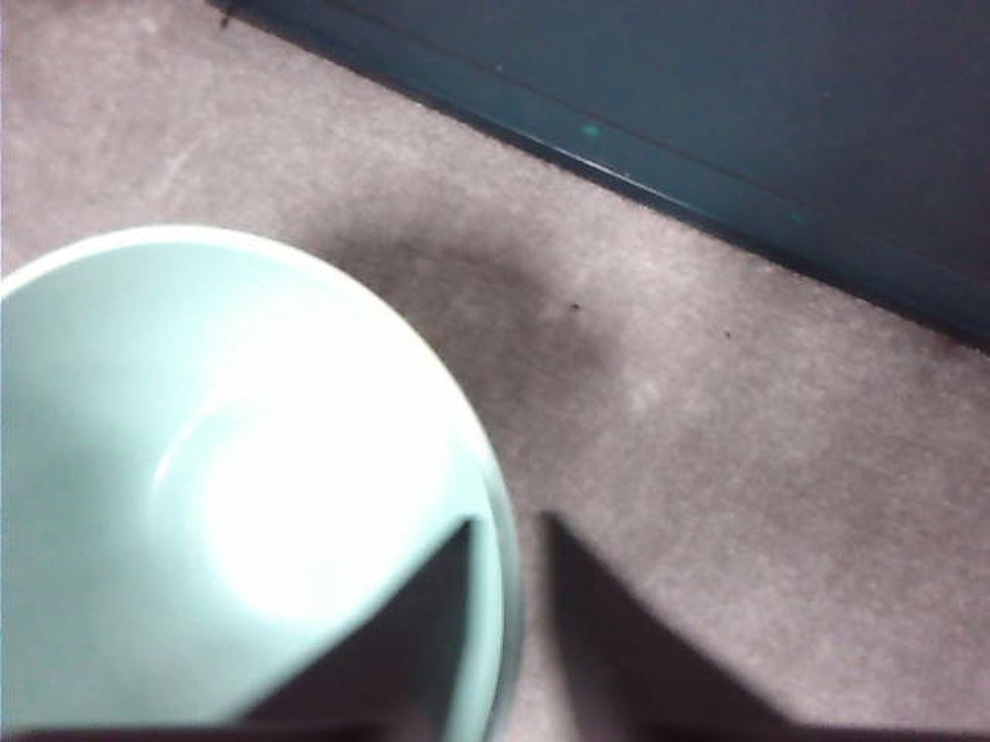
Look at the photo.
**Question:** If we only count the gripper's forward direction, how far is the bowl @ (186, 466) from the fingertips?
A) 5.1 inches
B) 3.5 inches
C) 2.4 inches
D) 1.6 inches
**Answer:** D)

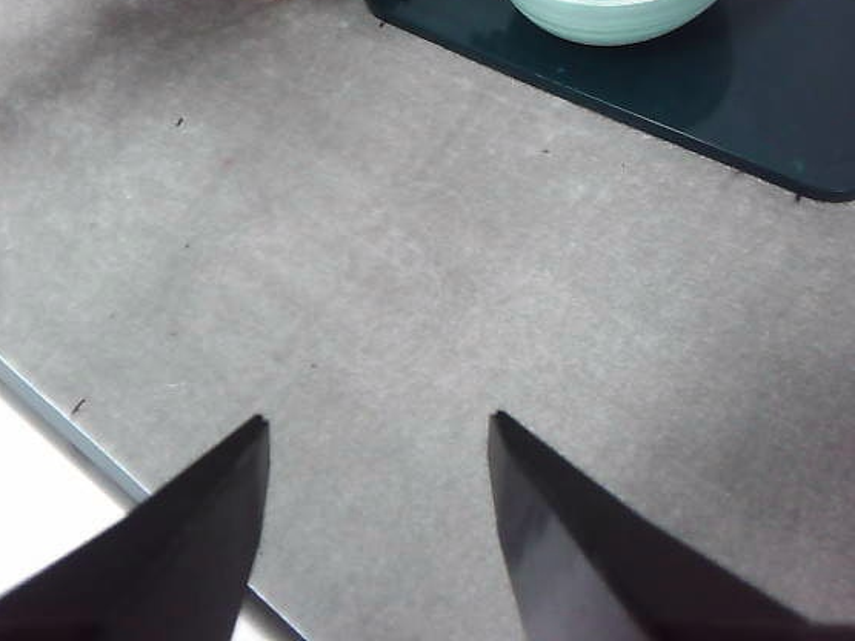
**Question:** If we only count the gripper's forward direction, how far is the bowl @ (623, 9) from the fingertips?
A) 13.0 inches
B) 7.5 inches
C) 2.5 inches
D) 4.3 inches
**Answer:** B)

